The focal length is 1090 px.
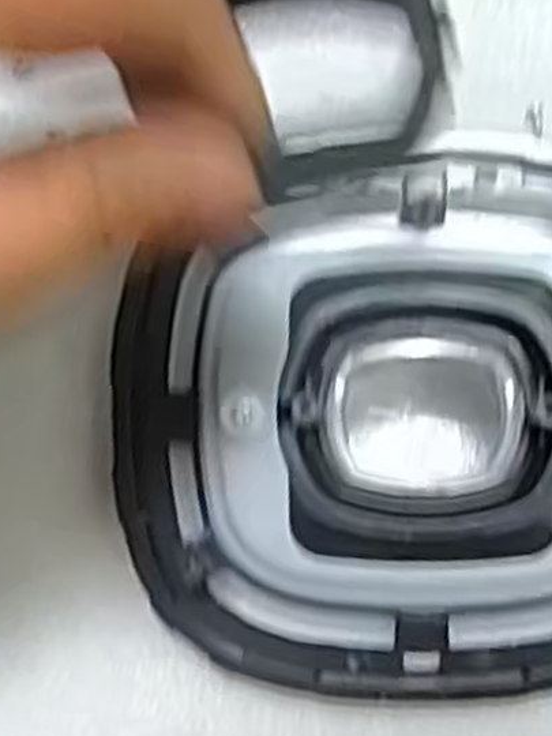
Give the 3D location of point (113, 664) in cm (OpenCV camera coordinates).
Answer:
(-4.0, 7.4, 27.0)

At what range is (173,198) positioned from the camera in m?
0.160

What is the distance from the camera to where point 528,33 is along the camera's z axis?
275 millimetres

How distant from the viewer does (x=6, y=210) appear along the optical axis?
0.480 feet

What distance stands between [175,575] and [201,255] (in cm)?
7.6

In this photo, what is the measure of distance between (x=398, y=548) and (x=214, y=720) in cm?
6.9

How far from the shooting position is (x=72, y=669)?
27.1 centimetres

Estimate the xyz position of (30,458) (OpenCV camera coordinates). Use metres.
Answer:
(-0.060, 0.023, 0.278)

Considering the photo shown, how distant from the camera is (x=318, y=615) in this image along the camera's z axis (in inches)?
9.93

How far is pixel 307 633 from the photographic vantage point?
0.252 metres

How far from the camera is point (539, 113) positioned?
27.1cm

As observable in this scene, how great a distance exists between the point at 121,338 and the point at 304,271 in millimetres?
48

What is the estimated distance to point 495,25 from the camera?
27.7 centimetres

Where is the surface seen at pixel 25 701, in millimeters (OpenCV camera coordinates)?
(-62, 83, 271)

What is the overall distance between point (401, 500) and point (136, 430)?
2.60 inches

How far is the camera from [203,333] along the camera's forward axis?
0.849 ft
